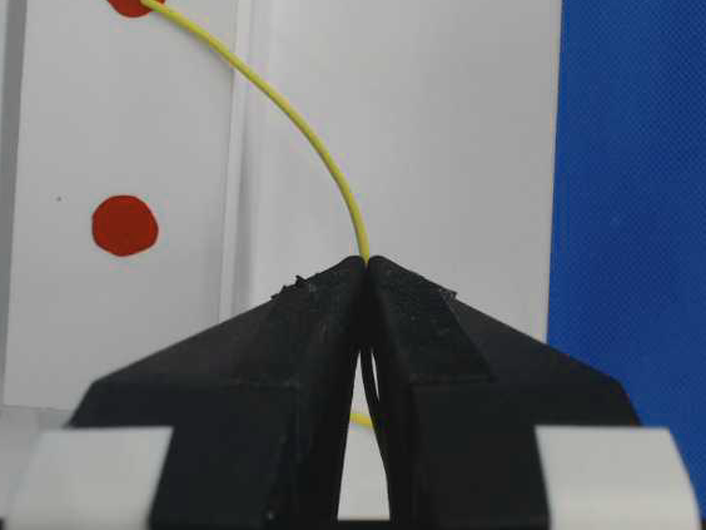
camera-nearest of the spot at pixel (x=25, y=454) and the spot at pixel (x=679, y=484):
the spot at pixel (x=679, y=484)
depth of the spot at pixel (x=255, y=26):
20.7 cm
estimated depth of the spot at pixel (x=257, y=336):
9.6 cm
